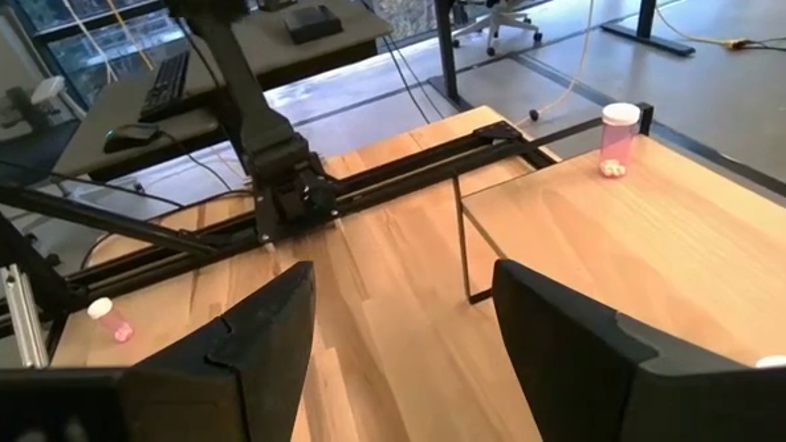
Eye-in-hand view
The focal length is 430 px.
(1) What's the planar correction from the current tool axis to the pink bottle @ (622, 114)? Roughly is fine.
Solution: 191 mm right; 1 mm up
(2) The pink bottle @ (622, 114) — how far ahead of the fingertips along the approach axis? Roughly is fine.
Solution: 251 mm
